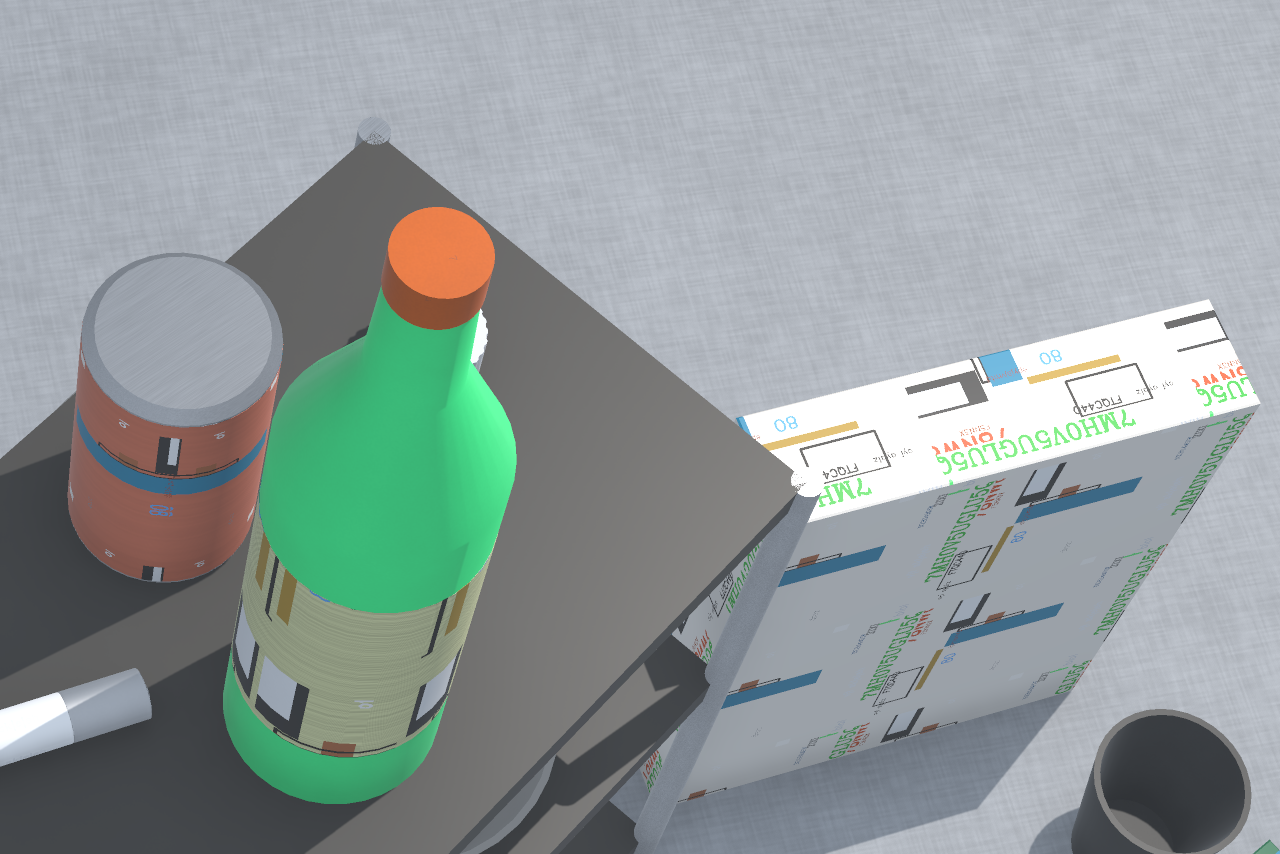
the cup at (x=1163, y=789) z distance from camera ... 1.69 meters
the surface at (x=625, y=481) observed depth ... 1.33 meters
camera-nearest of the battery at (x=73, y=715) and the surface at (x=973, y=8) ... The battery at (x=73, y=715)
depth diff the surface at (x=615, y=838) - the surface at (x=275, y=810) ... 0.39 meters
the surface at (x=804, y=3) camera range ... 1.90 meters
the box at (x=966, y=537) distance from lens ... 1.50 meters
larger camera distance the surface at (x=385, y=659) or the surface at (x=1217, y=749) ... The surface at (x=1217, y=749)
